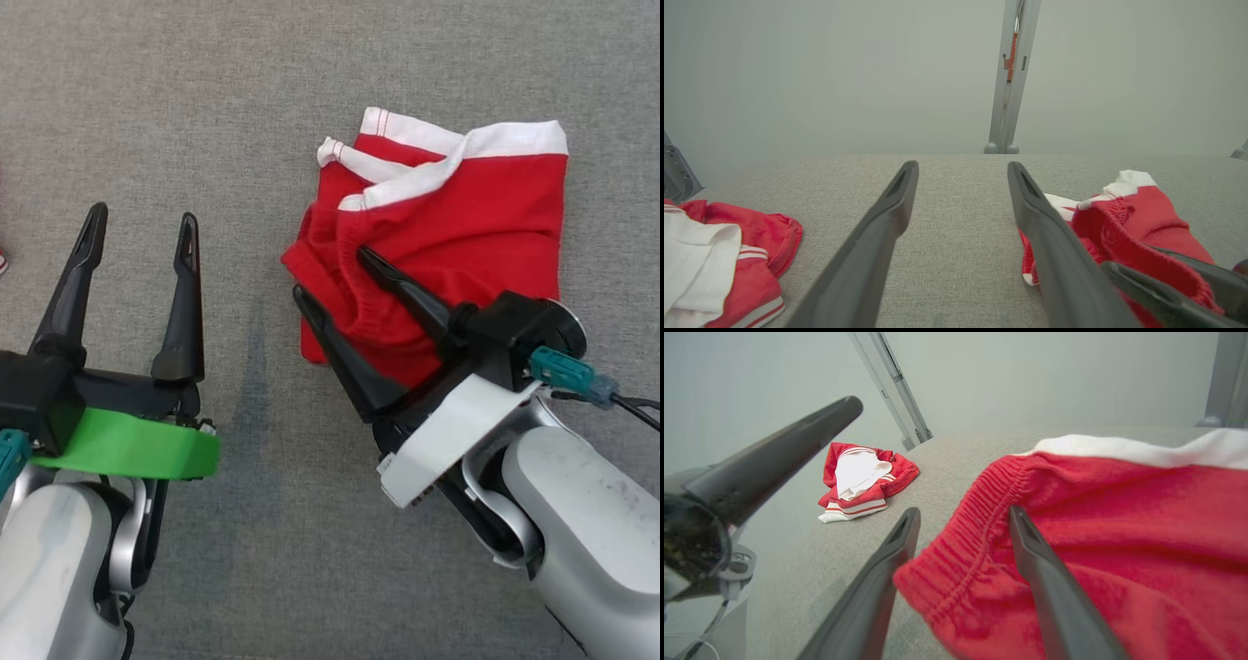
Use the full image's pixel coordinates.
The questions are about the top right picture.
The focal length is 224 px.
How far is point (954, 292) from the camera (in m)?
0.180
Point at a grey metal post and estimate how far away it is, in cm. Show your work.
Pixel: (1008, 91)
Opposite edges: (996, 74), (1026, 78)
Size in the image = sqrt((1026 - 996)^2 + (78 - 74)^2) = 30 px
True size ≈ 8.0 cm
Distance from the camera = focal length * true size / size in the image = 224 * 8.0 / 30 = 59.7 cm
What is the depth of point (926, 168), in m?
0.338
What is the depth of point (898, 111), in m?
0.632
